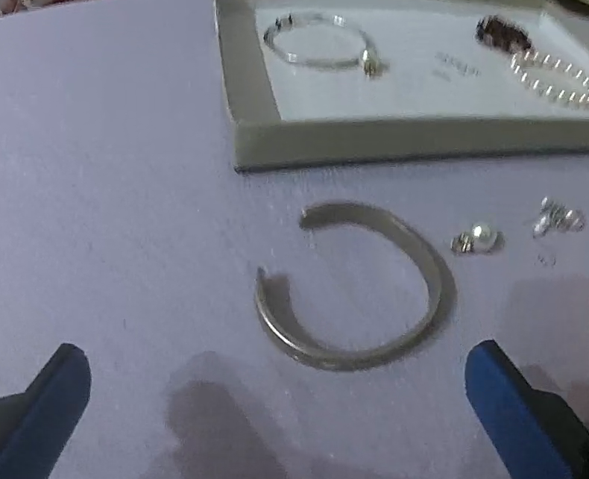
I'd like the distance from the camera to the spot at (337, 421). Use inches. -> 5.1 in
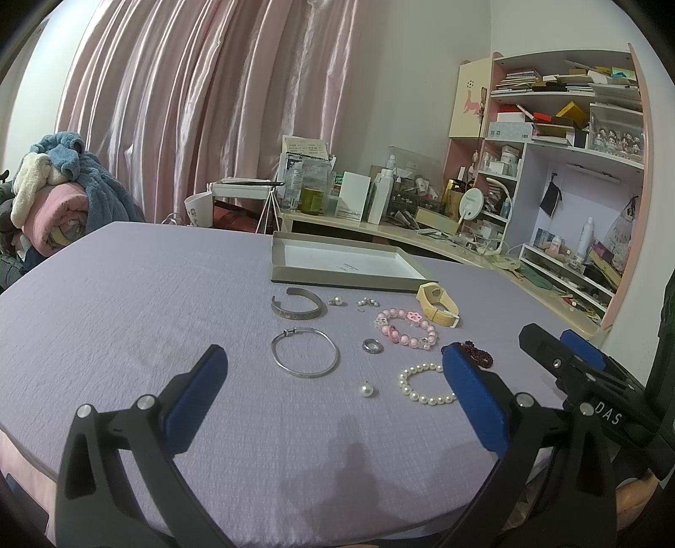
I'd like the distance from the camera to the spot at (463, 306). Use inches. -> 17.3 in
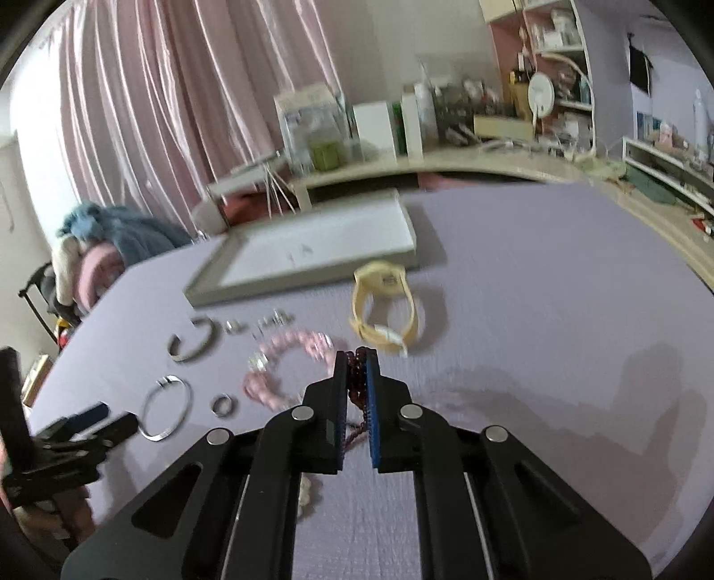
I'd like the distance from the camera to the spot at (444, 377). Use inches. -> 7.1 in
